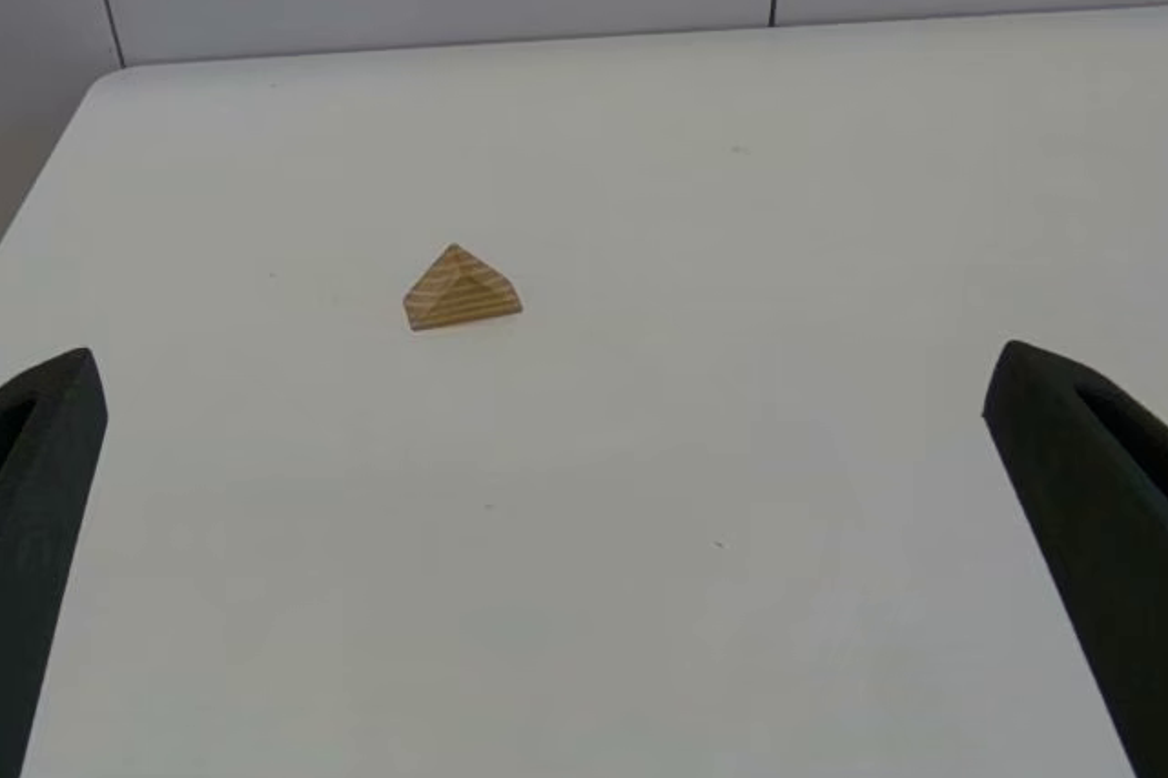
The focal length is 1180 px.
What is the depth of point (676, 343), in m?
0.483
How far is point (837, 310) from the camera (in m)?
0.493
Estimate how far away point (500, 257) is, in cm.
53.7
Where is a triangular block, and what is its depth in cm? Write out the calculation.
Position in the image: (463, 292)
Edges: (409, 292), (504, 275)
Size in pixels = √((504 - 409)² + (292 - 275)²) = 97 px
Real size ≈ 4.1 cm
Depth = focal length · real size / size in pixels = 1180 · 4.1 / 97 = 49.9 cm
